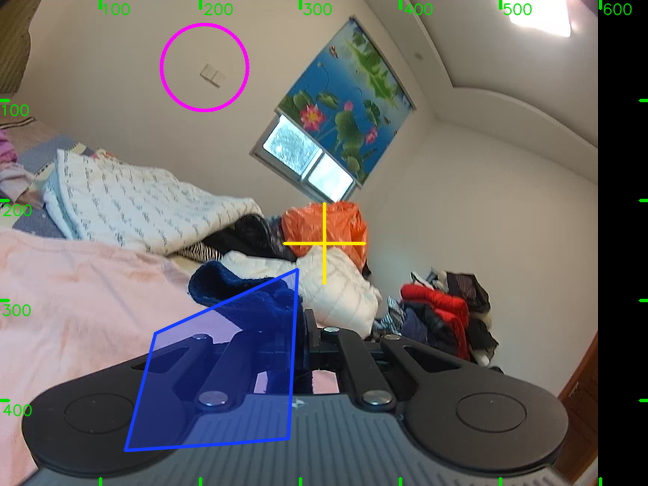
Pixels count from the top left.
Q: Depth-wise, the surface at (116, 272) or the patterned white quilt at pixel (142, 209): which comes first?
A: surface at (116, 272)
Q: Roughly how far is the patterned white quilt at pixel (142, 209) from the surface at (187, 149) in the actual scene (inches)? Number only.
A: 49.7
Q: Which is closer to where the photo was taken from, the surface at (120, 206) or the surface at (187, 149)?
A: surface at (120, 206)
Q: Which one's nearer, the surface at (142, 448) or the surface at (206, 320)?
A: surface at (142, 448)
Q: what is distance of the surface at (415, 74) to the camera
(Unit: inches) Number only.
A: 94.1
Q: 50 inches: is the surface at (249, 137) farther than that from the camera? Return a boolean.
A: True
